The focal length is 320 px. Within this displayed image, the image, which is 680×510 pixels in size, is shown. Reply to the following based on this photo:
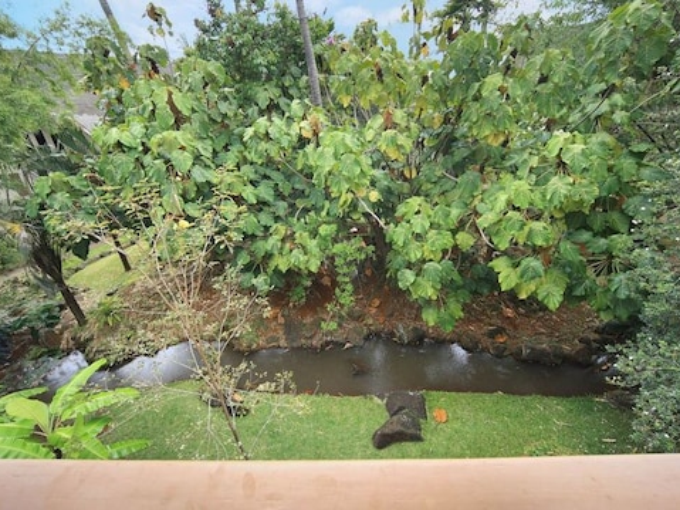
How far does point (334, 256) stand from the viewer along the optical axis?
4.15 m

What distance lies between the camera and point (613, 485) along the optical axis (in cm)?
49

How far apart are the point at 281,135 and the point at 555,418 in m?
3.50

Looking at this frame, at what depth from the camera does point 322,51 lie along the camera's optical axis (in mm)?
3809

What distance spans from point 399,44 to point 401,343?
336cm

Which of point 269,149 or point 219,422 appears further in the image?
point 269,149

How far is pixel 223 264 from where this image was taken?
463cm

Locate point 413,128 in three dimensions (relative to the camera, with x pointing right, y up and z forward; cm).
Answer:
(73, 126, 323)

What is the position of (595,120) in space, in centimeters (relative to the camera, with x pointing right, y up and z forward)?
(207, 110, 266)

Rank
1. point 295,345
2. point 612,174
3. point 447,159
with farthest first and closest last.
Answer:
1. point 295,345
2. point 447,159
3. point 612,174

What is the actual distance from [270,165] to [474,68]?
2303 millimetres

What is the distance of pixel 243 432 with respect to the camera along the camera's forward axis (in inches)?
105

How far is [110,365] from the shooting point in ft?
12.3

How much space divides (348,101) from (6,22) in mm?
5460

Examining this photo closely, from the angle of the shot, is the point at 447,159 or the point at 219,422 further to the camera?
the point at 447,159

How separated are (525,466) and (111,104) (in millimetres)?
5178

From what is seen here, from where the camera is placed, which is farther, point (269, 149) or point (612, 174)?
point (269, 149)

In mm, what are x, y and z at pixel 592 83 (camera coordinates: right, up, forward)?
(2052, 1399, 2668)

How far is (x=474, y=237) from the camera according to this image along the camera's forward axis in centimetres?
307

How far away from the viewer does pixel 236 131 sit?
3625 mm

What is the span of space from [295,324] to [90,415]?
221 centimetres

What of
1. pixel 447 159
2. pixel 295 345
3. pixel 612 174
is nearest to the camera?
pixel 612 174

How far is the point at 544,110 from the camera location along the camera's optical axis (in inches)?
109
